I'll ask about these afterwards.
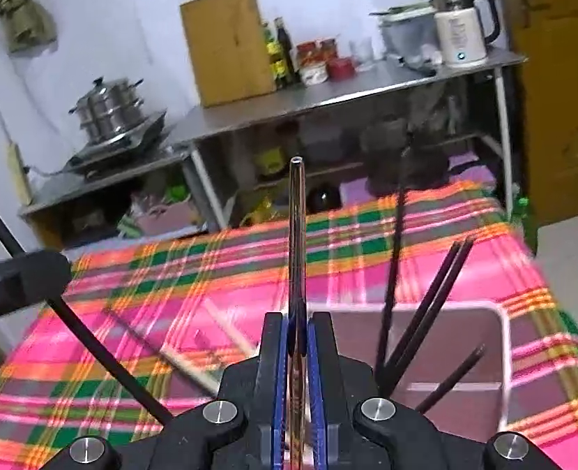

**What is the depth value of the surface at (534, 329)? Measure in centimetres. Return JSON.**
{"value_cm": 34.6}

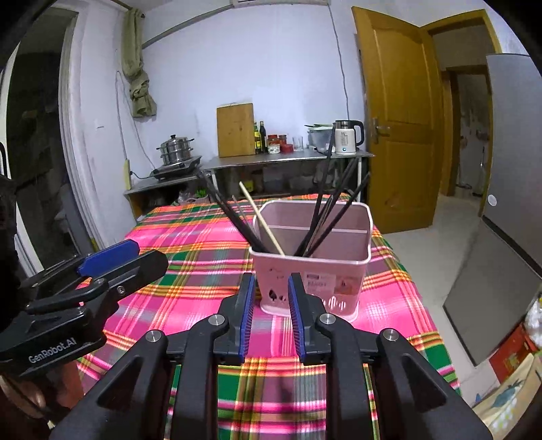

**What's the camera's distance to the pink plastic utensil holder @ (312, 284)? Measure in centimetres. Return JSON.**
{"value_cm": 24.4}

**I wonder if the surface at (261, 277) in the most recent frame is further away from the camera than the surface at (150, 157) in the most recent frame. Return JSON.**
{"value": false}

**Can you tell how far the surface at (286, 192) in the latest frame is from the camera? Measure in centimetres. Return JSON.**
{"value_cm": 168.2}

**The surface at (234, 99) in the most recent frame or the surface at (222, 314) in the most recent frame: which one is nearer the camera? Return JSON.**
{"value": "surface at (222, 314) in the most recent frame"}

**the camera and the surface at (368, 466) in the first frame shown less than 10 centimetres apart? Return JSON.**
{"value": true}

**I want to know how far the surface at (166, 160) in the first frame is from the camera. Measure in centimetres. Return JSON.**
{"value_cm": 129.7}

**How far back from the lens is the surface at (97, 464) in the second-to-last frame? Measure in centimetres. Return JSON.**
{"value_cm": 6.2}

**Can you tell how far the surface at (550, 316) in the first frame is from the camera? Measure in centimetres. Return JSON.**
{"value_cm": 34.9}

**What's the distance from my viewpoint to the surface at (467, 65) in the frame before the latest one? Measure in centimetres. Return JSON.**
{"value_cm": 113.2}

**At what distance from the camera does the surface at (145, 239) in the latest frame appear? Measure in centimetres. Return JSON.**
{"value_cm": 53.9}

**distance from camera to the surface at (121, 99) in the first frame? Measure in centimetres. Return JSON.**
{"value_cm": 138.9}

